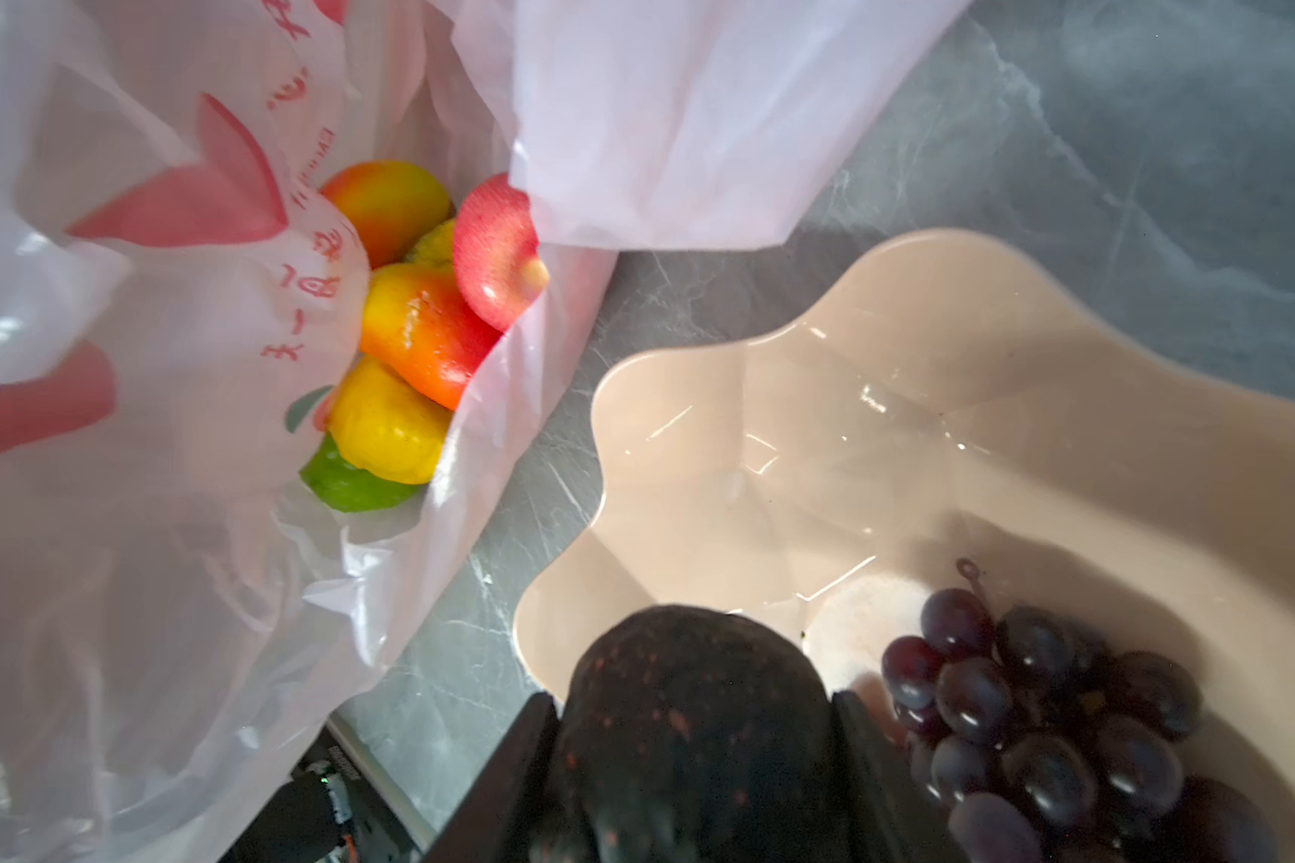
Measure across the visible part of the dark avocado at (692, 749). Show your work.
True size ≈ 4.1 cm
Edges: (557, 749), (834, 749)
Size in pixels = 834 − 557 = 277 px
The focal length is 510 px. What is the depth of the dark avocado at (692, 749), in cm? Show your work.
Distance from the camera = focal length × true size / size in pixels = 510 × 4.1 / 277 = 7.5 cm
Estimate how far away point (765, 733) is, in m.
0.072
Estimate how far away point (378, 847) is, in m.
0.391
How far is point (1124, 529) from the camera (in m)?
0.126
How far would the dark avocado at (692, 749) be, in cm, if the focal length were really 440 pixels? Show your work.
Distance from the camera = focal length × true size / size in pixels = 440 × 4.1 / 277 = 6.5 cm
